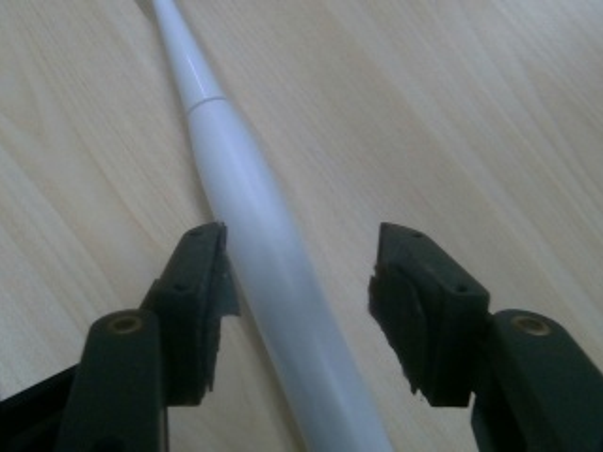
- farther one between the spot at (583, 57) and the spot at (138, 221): The spot at (583, 57).
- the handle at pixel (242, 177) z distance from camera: 138 mm.
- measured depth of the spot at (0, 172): 139 mm.
